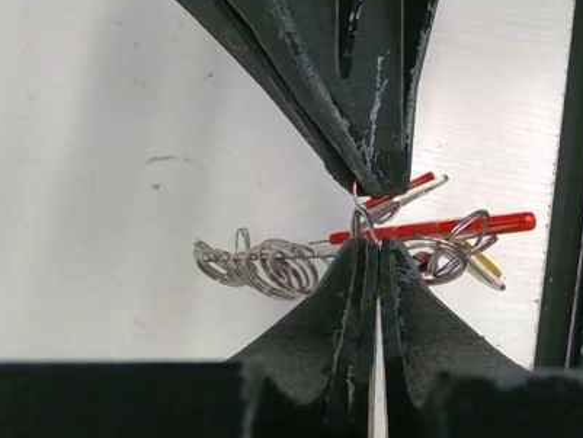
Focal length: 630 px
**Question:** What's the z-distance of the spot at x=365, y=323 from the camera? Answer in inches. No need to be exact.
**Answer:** about 4 inches

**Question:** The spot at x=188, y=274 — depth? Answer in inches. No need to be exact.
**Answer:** about 15 inches

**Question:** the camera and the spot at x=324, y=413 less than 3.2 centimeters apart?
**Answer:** no

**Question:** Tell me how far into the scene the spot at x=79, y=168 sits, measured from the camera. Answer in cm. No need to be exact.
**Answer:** about 39 centimeters

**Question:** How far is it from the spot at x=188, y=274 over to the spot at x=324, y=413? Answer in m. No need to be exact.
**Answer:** about 0.34 meters

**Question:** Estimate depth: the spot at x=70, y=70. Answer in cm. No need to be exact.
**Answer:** about 39 centimeters

